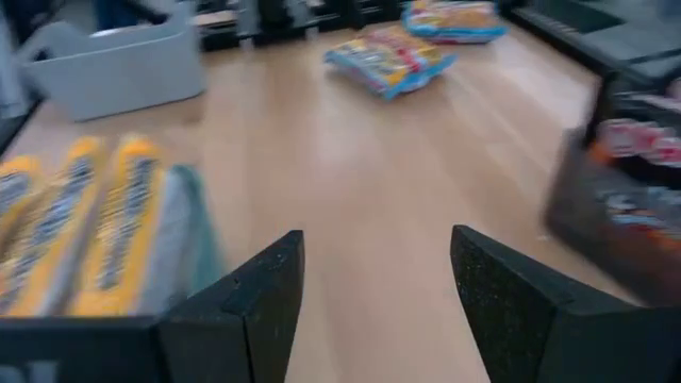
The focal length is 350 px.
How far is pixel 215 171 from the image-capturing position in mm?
350

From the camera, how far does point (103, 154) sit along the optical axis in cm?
20.8

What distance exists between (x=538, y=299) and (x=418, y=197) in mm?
243

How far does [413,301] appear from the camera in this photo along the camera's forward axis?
0.238 metres

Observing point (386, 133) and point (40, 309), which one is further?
point (386, 133)

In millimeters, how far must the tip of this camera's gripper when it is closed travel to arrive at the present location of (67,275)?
131

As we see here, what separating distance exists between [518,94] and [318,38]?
0.317 m

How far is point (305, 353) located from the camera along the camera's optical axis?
0.219 metres

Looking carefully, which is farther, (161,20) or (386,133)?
(161,20)

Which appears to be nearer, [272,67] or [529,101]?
[529,101]

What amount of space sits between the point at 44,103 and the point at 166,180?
44.5cm

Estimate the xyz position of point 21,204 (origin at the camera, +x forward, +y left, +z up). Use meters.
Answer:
(0.180, 0.167, -0.007)

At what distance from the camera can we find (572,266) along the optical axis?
24.7 centimetres

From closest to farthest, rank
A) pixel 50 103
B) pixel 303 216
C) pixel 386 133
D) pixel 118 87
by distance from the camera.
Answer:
pixel 303 216, pixel 386 133, pixel 118 87, pixel 50 103

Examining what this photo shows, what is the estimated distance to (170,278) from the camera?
17.1 cm

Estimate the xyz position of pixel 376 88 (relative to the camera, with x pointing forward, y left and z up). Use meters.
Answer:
(0.418, -0.044, 0.124)

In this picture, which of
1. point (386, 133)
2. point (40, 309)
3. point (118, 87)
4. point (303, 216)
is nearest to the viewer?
point (40, 309)

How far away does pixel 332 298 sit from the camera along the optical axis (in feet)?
0.802

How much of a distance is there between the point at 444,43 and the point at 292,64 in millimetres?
227

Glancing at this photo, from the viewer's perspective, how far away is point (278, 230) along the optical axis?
29.1cm

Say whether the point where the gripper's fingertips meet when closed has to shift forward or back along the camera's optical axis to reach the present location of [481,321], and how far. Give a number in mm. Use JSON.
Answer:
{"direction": "back", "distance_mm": 24}

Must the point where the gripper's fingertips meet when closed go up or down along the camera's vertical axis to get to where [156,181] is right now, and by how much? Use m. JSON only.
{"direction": "up", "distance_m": 0.024}

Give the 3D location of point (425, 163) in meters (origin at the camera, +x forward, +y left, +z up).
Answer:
(0.336, -0.082, 0.027)

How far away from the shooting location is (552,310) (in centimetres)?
6.2

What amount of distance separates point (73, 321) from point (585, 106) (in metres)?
0.469

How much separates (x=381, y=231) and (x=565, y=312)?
222mm

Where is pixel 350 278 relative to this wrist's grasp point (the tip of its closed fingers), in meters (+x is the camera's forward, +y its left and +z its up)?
(0.145, 0.003, -0.045)
